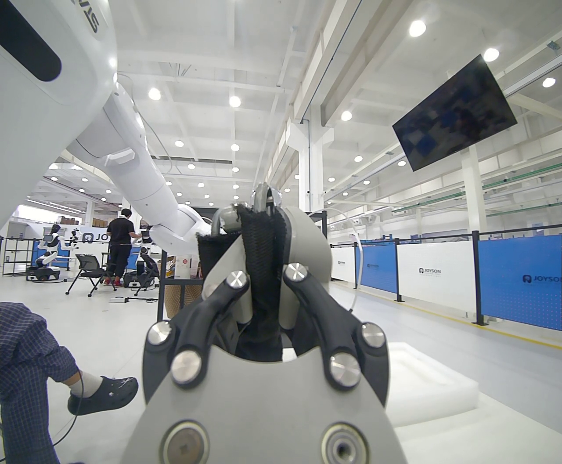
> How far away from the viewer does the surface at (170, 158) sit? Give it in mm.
5770 mm
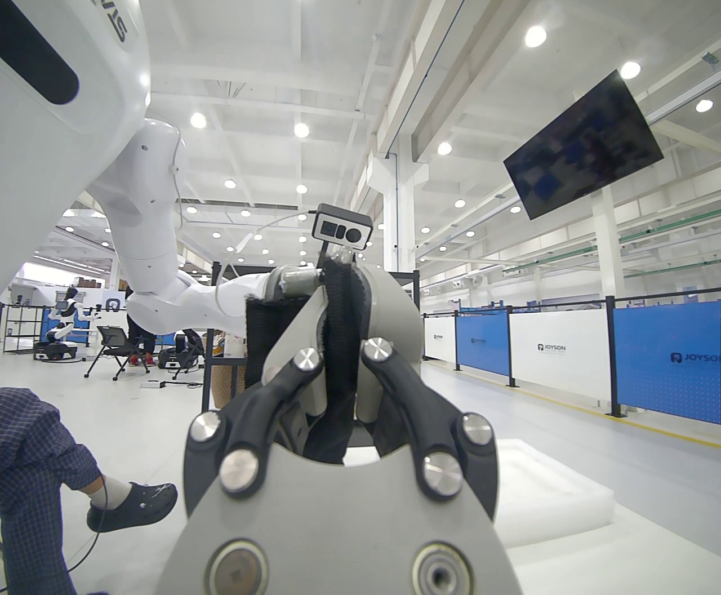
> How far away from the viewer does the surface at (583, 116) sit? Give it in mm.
2405 mm
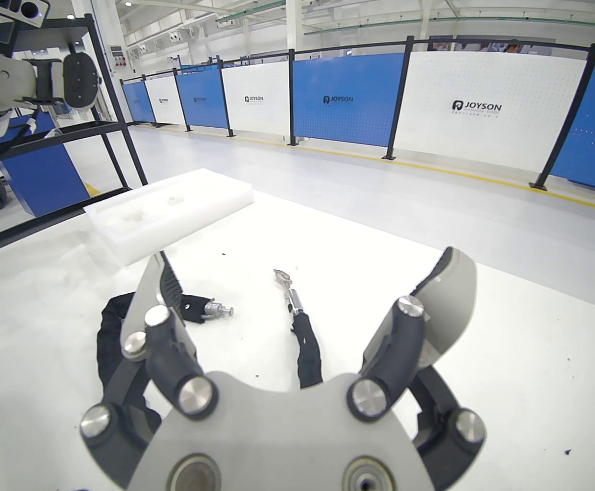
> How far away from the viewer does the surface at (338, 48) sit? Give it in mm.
2461 mm
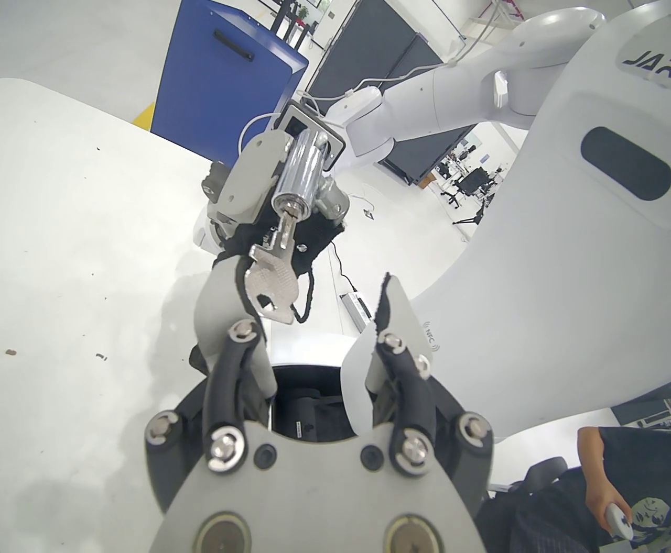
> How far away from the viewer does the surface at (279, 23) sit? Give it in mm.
2001 mm
